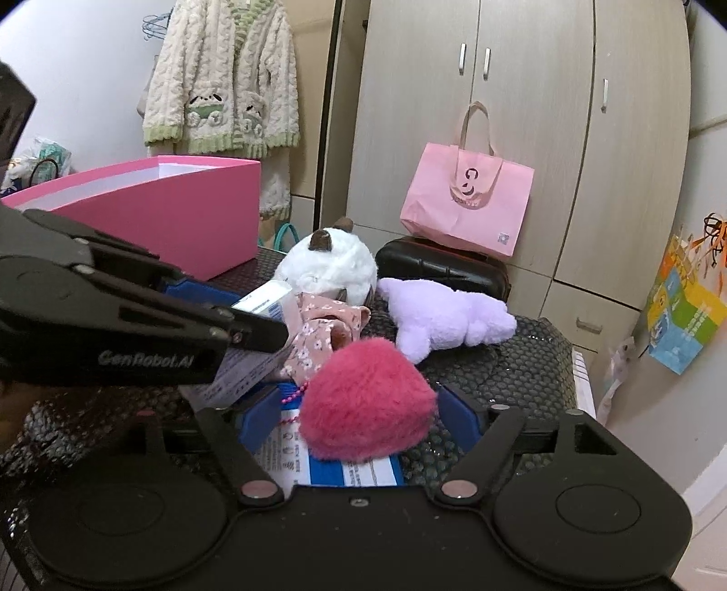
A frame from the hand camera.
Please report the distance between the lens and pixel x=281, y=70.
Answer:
That's 92.2 cm.
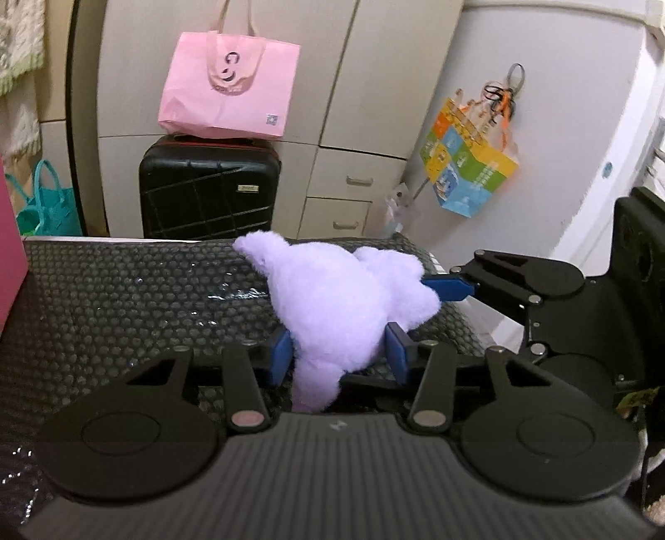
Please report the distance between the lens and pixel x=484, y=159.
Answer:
That's 60.6 cm.
